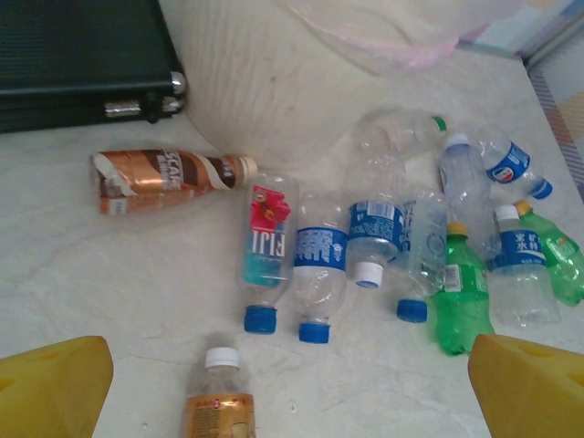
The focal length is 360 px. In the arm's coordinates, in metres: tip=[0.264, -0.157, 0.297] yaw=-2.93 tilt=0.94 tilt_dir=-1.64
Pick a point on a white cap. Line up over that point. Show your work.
White cap: at (222, 356)
Going straight down, the gripper lands at: (182, 376)
Offset right in the picture ≈ 0.029 m
Offset up in the picture ≈ 0.016 m
Picture right, in the arm's axes = (cos(yaw), sin(yaw)) = (cos(-2.93), sin(-2.93)) = (-0.978, -0.210)
Picture up, in the arm's axes = (-sin(yaw), cos(yaw)) = (0.210, -0.978)
Move = offset right × picture right + offset up × picture up = 0.029 × (-0.978, -0.210) + 0.016 × (0.210, -0.978) = (-0.025, -0.022) m
Goal = tip + move = (0.264, -0.157) + (-0.025, -0.022) = (0.239, -0.179) m
Length of the move = √((-0.025)² + (-0.022)²) = 0.033 m
Lined up before the move (within 0.02 m)? 0.033 ≥ 0.02, so no
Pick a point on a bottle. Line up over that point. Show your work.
Bottle: at (323, 218)
Going straight down, the gripper lands at: (182, 376)
Offset right in the picture ≈ 0.123 m
Offset up in the picture ≈ 0.155 m
Picture right, in the arm's axes = (cos(yaw), sin(yaw)) = (cos(-2.93), sin(-2.93)) = (-0.978, -0.210)
Picture up, in the arm's axes = (-sin(yaw), cos(yaw)) = (0.210, -0.978)
Move = offset right × picture right + offset up × picture up = 0.123 × (-0.978, -0.210) + 0.155 × (0.210, -0.978) = (-0.088, -0.177) m
Goal = tip + move = (0.264, -0.157) + (-0.088, -0.177) = (0.176, -0.334) m
Length of the move = √((-0.088)² + (-0.177)²) = 0.198 m
Lined up before the move (within 0.02 m)? 0.198 ≥ 0.02, so no
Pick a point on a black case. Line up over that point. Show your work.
Black case: at (84, 61)
Going straight down, the gripper lands at: (182, 376)
Offset right in the picture ≈ -0.130 m
Offset up in the picture ≈ 0.272 m
Picture right, in the arm's axes = (cos(yaw), sin(yaw)) = (cos(-2.93), sin(-2.93)) = (-0.978, -0.210)
Picture up, in the arm's axes = (-sin(yaw), cos(yaw)) = (0.210, -0.978)
Move = offset right × picture right + offset up × picture up = -0.130 × (-0.978, -0.210) + 0.272 × (0.210, -0.978) = (0.184, -0.239) m
Goal = tip + move = (0.264, -0.157) + (0.184, -0.239) = (0.448, -0.396) m
Length of the move = √(0.184² + (-0.239)²) = 0.302 m
Lined up before the move (within 0.02 m)? 0.302 ≥ 0.02, so no
